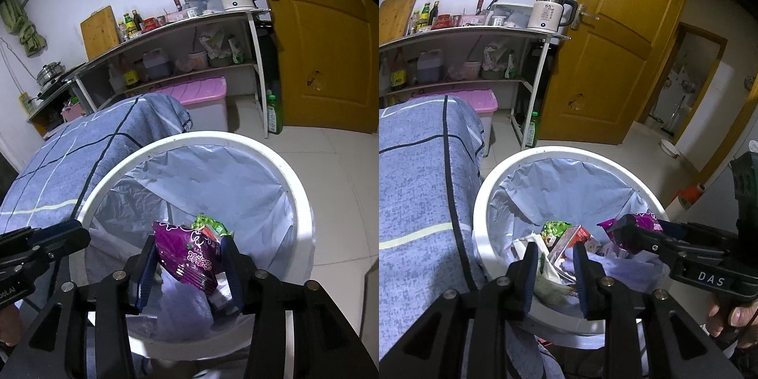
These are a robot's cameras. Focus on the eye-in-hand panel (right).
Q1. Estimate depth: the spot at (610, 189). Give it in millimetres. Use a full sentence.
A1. Looking through the camera, the spot at (610, 189) is about 285mm away.

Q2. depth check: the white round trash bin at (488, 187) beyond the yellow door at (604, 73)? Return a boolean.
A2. False

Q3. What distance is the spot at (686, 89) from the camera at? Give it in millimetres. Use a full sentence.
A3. From the lens, the spot at (686, 89) is about 2439mm away.

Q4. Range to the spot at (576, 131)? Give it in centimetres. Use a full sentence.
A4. The spot at (576, 131) lies at roughly 126.5cm from the camera.

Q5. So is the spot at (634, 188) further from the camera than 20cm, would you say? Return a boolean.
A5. True

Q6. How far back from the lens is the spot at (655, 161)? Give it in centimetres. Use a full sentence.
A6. The spot at (655, 161) sits 168.6cm from the camera.

